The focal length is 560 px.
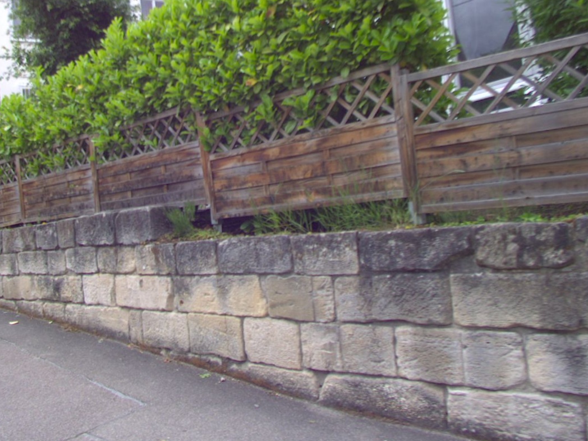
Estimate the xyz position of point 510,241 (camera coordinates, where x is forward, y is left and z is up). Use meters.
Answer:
(3.02, -1.06, -0.10)

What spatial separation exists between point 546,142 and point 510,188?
305 millimetres

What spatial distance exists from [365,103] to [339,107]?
0.24m

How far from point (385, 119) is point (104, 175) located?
3.23 meters

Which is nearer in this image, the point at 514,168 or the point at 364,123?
the point at 514,168

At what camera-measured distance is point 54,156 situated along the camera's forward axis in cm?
627

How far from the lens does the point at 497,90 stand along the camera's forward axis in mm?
3470

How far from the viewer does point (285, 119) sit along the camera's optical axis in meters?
4.35

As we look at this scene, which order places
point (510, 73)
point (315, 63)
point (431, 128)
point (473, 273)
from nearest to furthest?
point (473, 273) → point (510, 73) → point (431, 128) → point (315, 63)

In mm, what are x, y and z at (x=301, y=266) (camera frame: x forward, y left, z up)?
(3595, -33, -280)

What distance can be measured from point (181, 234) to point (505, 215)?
2.51 meters

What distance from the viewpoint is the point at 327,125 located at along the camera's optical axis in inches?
161

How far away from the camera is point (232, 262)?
3958 mm

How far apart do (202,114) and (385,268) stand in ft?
7.21

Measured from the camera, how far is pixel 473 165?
3585 millimetres

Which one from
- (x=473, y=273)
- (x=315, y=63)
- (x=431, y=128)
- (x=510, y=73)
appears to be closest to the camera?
(x=473, y=273)

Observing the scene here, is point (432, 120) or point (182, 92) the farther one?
point (182, 92)

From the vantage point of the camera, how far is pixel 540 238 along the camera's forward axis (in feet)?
9.70

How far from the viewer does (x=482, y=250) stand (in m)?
3.09

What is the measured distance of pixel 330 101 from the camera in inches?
164

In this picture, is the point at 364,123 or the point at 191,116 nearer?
the point at 364,123

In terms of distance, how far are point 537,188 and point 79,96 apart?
15.0 feet

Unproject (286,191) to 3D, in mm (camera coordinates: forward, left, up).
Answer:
(4323, 64, 214)
